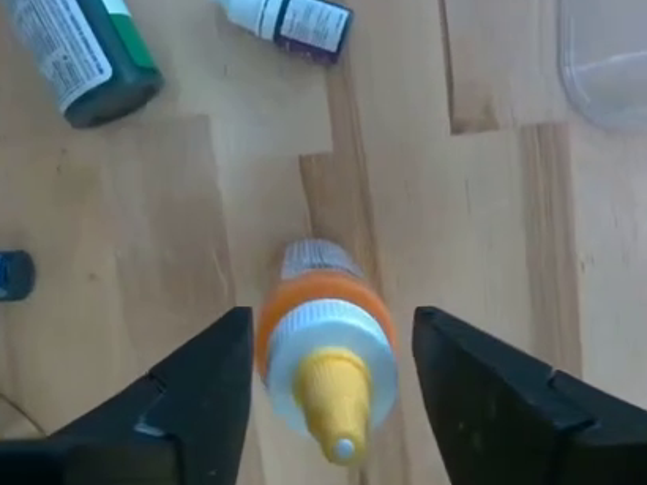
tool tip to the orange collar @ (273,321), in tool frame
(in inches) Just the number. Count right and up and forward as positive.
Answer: (-0.6, 0.2, -0.1)
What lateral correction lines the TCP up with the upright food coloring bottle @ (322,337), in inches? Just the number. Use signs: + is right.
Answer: -0.2
